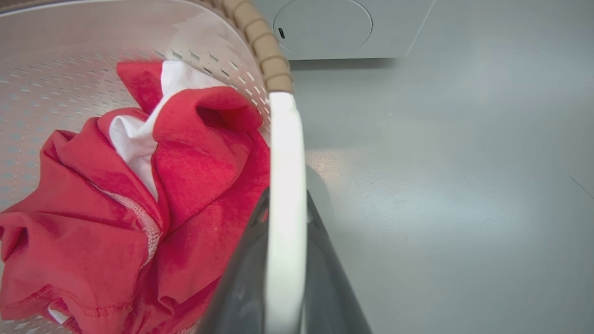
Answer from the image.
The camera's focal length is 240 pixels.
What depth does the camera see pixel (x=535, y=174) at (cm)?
About 19.9 centimetres.

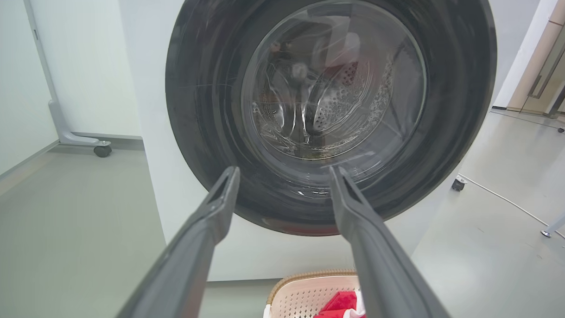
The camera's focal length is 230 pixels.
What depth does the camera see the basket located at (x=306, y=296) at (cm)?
About 49.3 centimetres.

